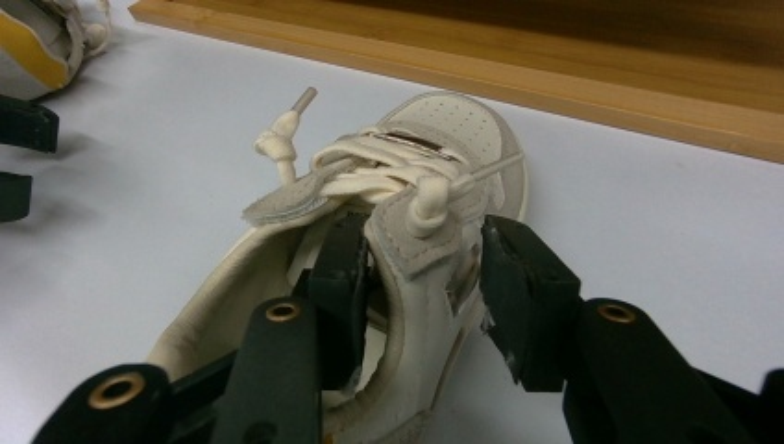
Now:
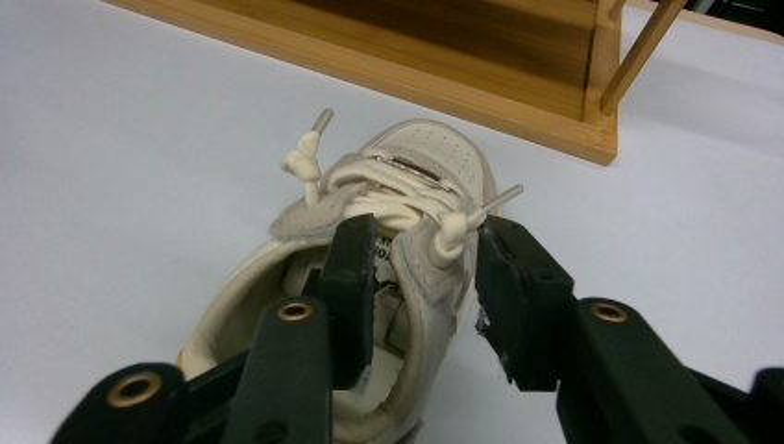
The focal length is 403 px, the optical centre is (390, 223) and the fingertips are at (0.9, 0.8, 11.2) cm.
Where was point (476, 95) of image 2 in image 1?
[663, 101]
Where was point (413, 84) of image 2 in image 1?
[575, 95]
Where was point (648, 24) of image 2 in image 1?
out of view
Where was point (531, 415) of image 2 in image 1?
out of view
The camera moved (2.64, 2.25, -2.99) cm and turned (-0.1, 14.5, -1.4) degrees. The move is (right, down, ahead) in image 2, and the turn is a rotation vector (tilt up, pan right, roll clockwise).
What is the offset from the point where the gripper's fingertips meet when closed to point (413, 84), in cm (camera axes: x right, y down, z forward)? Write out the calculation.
In image 1: (575, 95)
Lens distortion: small
Without the rotation = (575, 95) rotated by (0.1, -14.5, 1.4) degrees = (465, 107)
Disparity in x = 465 - 413 = 52 px
Pixels from centre = 465 - 390 = 75 px
Depth = (focal length · move right - pixels from centre · move ahead) / disparity = (403 · 2.64 - 75 · (-2.99)) / 52 = (1063.92 - (-224.25)) / 52 = 1288.17 / 52 = 24.8 cm
Right of the camera = (x - centre x) · depth / focal length = (413 - 390) · 24.8 / 403 = 1.4 cm
Down from the camera = (y - centre y) · depth / focal length = (84 - 223) · 24.8 / 403 = -8.6 cm
From the fingertips = (right, down, depth) - fingertips = (1.4, -8.6, 24.8) - (0.9, 0.8, 11.2) = (0.5, -9.4, 13.6) cm
Is that point where the fingertips would close? no
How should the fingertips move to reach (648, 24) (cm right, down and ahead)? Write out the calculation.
In image 1: out of view, so can't triangulate
Depth by eye ≈ 20.7 cm
Right of the camera ≈ 13.4 cm
Down from the camera ≈ -10.3 cm
From the fingertips = (right, down, depth) - fingertips = (13.4, -10.3, 20.7) - (0.9, 0.8, 11.2) = (12.5, -11.1, 9.5) cm
Is that point where the fingertips would close? no
